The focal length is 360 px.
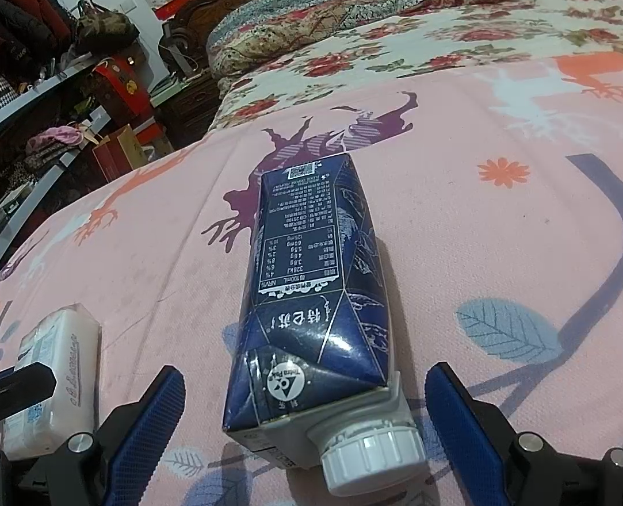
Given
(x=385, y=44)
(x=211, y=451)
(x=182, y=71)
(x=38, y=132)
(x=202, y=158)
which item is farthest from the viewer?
(x=182, y=71)

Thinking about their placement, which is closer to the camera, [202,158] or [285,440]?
[285,440]

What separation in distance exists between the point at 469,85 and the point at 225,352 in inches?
13.33

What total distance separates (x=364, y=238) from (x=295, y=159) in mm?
195

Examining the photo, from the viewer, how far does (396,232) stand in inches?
7.25

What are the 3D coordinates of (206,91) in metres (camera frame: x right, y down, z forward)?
(-0.533, -0.849, 1.649)

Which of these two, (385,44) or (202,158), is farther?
(385,44)

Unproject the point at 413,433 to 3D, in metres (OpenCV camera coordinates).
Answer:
(0.027, 0.046, 0.080)

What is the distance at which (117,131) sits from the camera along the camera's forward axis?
1.483 meters

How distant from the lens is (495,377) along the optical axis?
110 millimetres

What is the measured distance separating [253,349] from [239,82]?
1.180 m

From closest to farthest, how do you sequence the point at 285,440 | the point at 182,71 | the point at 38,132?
1. the point at 285,440
2. the point at 38,132
3. the point at 182,71

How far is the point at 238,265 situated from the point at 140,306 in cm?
7.7

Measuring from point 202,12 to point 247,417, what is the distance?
7.666 feet

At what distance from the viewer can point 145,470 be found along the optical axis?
7.3 centimetres

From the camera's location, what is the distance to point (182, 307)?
0.656ft

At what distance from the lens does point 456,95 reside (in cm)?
29.9

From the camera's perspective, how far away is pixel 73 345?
17.3 cm

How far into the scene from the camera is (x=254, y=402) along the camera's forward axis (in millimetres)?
80

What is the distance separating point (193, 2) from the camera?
1.684 metres

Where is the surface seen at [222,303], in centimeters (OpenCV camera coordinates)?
(-4.9, 2.7, 19.0)

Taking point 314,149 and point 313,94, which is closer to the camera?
point 314,149

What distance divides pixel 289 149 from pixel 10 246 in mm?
1137
